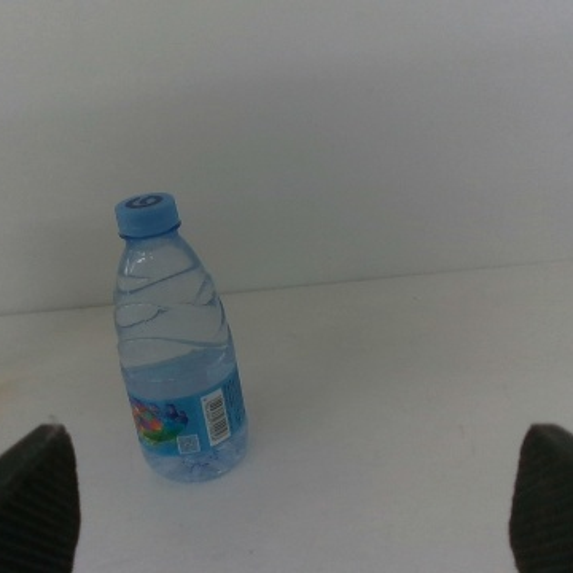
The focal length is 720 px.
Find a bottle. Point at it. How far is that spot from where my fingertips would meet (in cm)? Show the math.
Where the fingertips would meet: pixel (298, 477), depth: about 11.9 cm
Bottle: pixel (179, 357), depth: about 38.3 cm
Ahead = object depth - fingertip depth = 38.3 - 11.9 = 26.4 cm
Right of the fingertips: about -4.9 cm
Down from the fingertips: about 0.7 cm
Distance = sqrt(ahead^2 + right^2 + down^2) = sqrt(26.4^2 + (-4.9)^2 + 0.7^2) = 26.9 cm
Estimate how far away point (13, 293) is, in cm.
69.1
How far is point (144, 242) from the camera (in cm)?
36.2
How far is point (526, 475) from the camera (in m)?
0.11
